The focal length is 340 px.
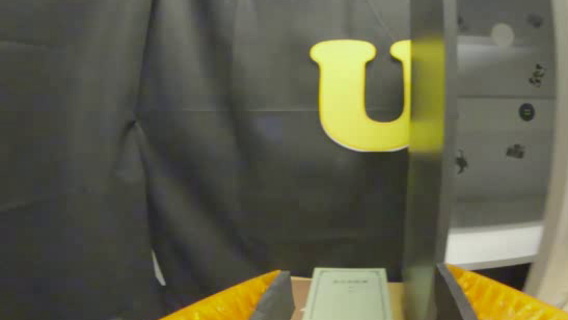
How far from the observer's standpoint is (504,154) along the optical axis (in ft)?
1.89

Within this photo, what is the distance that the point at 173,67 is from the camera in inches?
34.77

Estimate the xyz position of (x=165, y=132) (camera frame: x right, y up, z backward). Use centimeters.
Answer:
(-34.3, 7.6, -90.9)

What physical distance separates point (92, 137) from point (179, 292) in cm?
61.4

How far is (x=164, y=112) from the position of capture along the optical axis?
2.966 ft

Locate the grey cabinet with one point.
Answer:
(428, 145)

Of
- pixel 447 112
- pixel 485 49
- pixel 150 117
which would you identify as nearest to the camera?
pixel 447 112

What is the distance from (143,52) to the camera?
0.90 metres

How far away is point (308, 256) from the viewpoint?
91.5 cm

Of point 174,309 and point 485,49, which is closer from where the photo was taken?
point 485,49

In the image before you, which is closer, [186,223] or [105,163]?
[105,163]

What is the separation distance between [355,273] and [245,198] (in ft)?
1.20

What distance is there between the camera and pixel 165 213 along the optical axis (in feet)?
3.10

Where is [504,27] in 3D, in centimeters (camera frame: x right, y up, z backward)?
(44.9, 30.5, -52.2)

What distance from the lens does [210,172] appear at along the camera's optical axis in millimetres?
911

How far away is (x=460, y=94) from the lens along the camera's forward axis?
0.58m

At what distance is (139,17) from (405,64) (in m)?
0.79

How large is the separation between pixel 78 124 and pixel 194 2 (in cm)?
51.8
